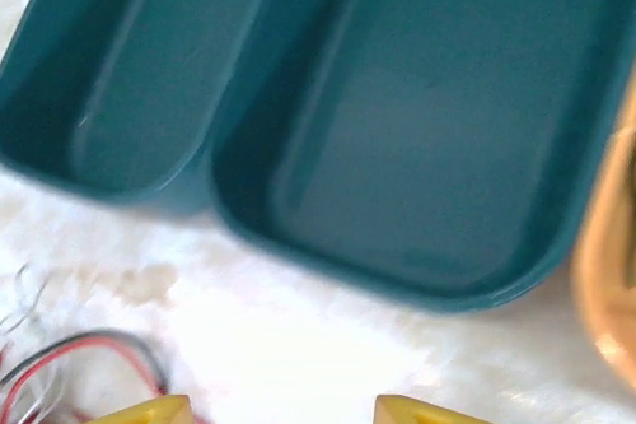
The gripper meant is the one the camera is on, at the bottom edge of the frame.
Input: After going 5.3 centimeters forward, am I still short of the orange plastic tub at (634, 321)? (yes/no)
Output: Yes
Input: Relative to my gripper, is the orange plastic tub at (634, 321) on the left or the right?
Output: Right
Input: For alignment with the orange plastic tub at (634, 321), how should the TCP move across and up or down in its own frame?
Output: 15.3 centimeters right, 5.6 centimeters down
